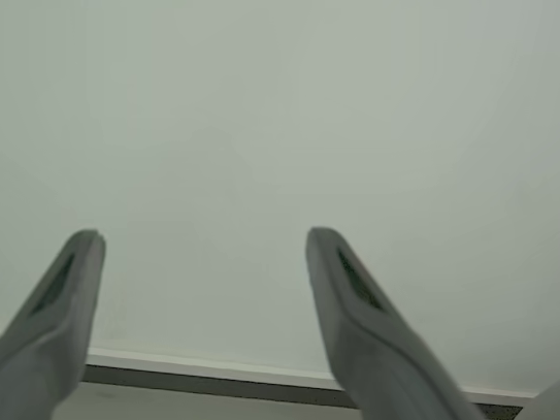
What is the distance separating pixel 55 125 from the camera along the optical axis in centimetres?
59.1

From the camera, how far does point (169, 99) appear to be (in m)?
0.611

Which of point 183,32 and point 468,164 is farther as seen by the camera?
point 468,164

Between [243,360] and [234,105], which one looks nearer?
[234,105]

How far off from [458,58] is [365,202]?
219 millimetres

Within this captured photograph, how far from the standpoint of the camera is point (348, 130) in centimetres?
68.4

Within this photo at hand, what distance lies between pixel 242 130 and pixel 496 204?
39.6 centimetres

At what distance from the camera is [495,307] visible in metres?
0.884

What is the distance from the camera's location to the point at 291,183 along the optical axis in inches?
27.55

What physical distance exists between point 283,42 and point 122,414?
0.593 metres

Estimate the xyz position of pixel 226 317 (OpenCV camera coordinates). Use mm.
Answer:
(-83, 167, 781)

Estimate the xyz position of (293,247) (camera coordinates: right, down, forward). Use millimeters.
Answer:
(18, 54, 748)

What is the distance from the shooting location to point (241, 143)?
25.94 inches

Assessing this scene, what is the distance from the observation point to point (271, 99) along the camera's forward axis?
25.24 inches

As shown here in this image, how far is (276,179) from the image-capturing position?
2.271 ft

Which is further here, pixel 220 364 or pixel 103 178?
pixel 220 364

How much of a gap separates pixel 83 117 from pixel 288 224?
1.045 ft

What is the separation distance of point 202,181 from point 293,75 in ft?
0.586

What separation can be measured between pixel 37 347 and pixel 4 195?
0.629m

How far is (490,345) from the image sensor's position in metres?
0.923

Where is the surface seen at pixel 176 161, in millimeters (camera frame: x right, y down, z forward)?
(-135, -64, 649)
